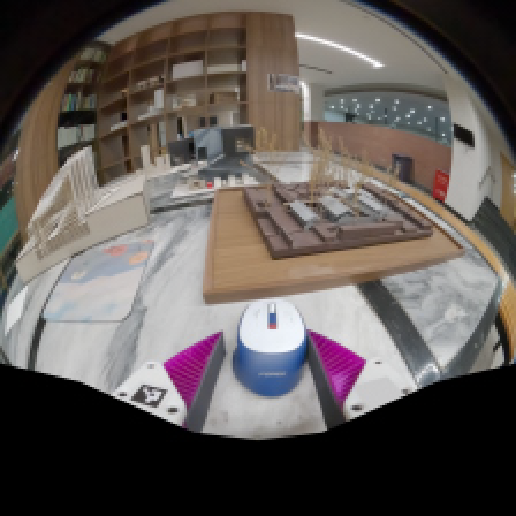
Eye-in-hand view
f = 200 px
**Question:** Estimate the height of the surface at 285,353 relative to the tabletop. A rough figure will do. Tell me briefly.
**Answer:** Relative to the tabletop, the height of the surface at 285,353 is 6 centimetres.

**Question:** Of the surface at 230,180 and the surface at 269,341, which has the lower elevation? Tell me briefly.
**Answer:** The one that's lower is the surface at 230,180.

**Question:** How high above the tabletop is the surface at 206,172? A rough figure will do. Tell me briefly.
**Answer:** The surface at 206,172 is 6 centimetres above the tabletop.

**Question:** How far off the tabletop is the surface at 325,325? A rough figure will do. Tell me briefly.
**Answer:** Relative to the tabletop, the height of the surface at 325,325 is 0 centimetres.

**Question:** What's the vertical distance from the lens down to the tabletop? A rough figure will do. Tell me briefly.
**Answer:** The camera is 19 centimetres above the tabletop.

